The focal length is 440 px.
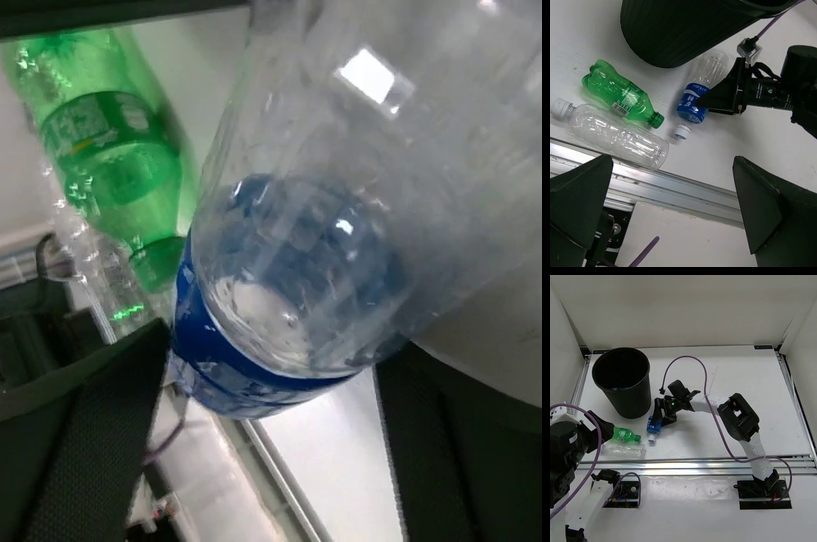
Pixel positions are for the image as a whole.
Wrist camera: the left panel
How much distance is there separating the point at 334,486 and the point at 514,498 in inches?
7.18

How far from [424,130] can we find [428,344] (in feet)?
0.214

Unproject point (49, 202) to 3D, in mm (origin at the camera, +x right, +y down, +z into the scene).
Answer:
(-140, -43, 286)

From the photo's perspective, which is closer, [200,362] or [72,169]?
[200,362]

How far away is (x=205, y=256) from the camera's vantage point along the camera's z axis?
0.365 ft

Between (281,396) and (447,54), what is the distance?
0.093 m

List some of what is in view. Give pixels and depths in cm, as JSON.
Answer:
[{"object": "blue-labelled bottle", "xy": [291, 282], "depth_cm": 10.2}]

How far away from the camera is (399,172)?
4.58 inches

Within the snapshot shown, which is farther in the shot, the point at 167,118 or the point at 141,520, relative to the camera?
the point at 141,520

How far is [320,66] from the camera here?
129mm

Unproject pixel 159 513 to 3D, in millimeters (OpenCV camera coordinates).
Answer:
(-221, 482, 875)

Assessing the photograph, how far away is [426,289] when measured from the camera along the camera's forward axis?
122 millimetres

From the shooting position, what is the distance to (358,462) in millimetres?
194

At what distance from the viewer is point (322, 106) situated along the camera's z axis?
132 millimetres

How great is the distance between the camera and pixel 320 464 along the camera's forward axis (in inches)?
9.02

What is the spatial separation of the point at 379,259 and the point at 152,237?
147 mm

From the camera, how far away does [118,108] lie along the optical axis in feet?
0.720
